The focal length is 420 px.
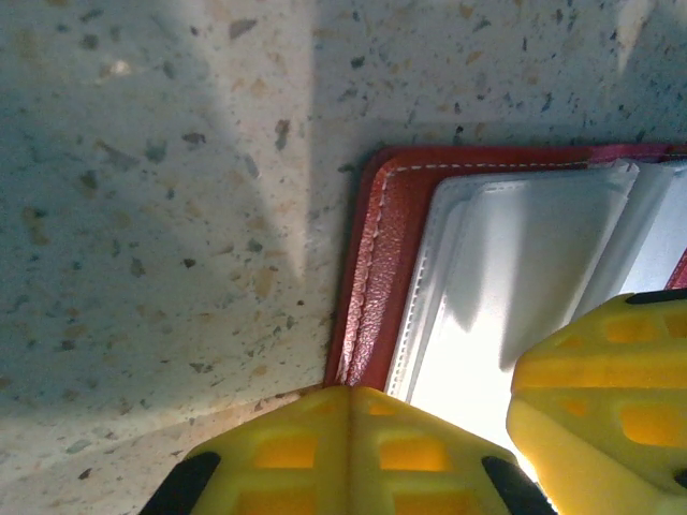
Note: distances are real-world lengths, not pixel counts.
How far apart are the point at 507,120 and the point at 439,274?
0.03 m

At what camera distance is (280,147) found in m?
0.06

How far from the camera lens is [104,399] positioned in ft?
0.21

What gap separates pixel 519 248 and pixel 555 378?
3.8cm

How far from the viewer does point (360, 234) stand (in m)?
0.07

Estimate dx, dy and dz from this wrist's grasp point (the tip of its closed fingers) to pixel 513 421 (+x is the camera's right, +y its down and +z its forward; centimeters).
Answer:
(4.0, 0.6, 0.8)

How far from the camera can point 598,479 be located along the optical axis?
0.08m

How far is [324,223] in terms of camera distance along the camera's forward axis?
0.233 ft

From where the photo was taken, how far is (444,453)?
0.07 meters

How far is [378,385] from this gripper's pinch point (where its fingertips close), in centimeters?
0.9

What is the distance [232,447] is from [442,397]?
0.205 feet

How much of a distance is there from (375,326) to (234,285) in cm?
3.0

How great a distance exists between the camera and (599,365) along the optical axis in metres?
0.10

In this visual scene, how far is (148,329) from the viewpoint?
6.4 centimetres

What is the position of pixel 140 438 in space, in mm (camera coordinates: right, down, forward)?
(-36, 32, 72)

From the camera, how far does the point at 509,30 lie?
72 millimetres

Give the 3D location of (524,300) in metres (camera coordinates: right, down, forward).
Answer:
(0.046, 0.011, 0.106)

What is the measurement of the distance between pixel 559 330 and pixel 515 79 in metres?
0.07

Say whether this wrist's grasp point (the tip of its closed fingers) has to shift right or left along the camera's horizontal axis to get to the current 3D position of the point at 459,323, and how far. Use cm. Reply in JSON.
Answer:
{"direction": "right", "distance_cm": 2.6}

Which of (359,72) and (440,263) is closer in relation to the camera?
(359,72)

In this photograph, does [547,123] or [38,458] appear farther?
[547,123]

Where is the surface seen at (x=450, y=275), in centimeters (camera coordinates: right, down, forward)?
(2.2, 0.4, 8.6)

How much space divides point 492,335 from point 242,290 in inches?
2.66

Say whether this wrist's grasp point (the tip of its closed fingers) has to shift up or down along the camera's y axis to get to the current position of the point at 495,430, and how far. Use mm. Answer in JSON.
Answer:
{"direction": "down", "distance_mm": 24}

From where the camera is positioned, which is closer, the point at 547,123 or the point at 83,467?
the point at 83,467
